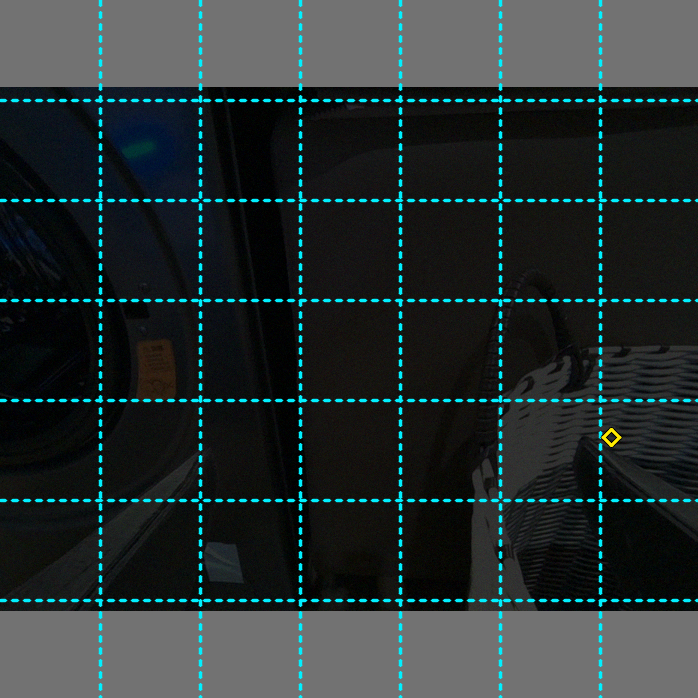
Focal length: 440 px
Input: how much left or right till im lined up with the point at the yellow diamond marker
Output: Right: 229 mm
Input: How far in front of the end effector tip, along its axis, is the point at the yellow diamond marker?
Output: 226 mm
